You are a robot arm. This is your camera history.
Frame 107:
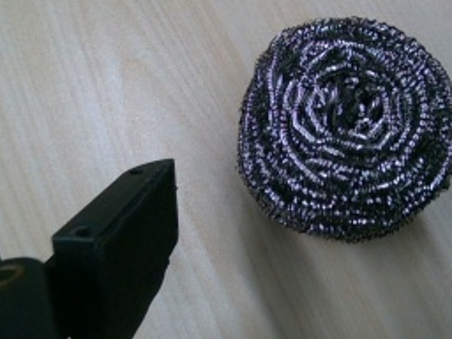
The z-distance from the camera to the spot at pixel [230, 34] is 138 mm.
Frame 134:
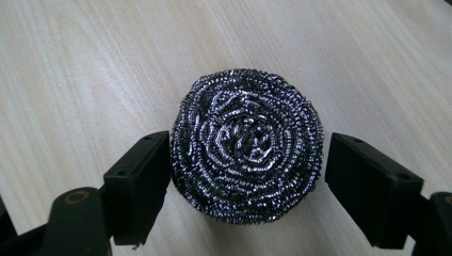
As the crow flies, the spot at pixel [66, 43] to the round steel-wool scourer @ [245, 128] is 111 mm.
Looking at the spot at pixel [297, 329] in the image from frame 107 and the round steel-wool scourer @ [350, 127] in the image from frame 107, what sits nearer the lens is the round steel-wool scourer @ [350, 127] in the image from frame 107.
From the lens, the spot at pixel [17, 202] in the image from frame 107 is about 148 mm away.
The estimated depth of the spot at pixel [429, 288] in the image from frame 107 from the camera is 116 mm.
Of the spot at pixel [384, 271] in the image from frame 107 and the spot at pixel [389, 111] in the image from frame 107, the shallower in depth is the spot at pixel [389, 111] in the image from frame 107.
